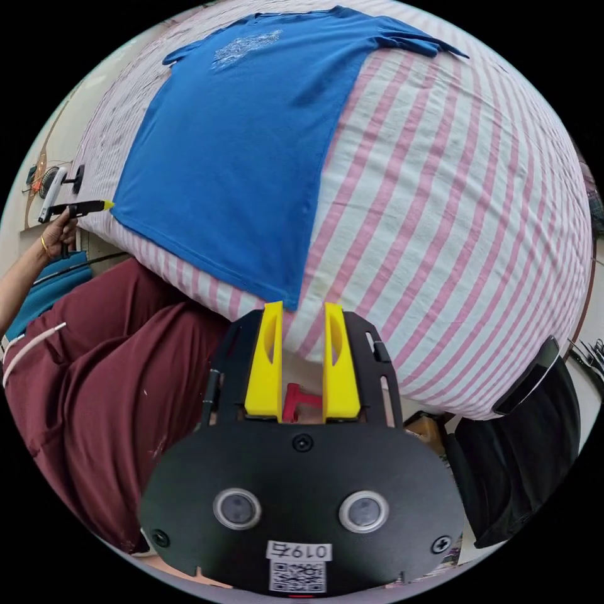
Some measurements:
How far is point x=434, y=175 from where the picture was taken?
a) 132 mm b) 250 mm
a) 132 mm
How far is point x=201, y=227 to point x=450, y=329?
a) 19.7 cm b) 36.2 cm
b) 36.2 cm
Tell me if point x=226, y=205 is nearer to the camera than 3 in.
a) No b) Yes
a) No
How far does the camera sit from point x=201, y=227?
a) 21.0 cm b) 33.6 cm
a) 21.0 cm
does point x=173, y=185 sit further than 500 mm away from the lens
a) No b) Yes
a) No
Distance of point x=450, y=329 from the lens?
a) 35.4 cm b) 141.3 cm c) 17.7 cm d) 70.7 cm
c) 17.7 cm
